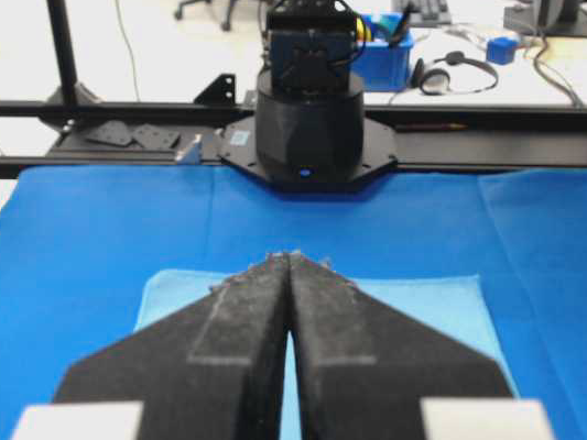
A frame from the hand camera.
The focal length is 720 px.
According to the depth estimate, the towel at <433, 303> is 592 mm from the camera.
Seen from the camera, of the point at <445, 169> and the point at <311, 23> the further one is the point at <445, 169>.
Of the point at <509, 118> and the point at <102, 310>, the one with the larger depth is the point at <509, 118>.
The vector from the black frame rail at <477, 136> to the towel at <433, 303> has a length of 303 mm.
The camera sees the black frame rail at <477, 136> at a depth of 827 mm.
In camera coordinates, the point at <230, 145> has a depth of 768 mm.
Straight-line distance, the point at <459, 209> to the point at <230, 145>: 249 mm.
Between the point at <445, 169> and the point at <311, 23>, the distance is 225 mm.
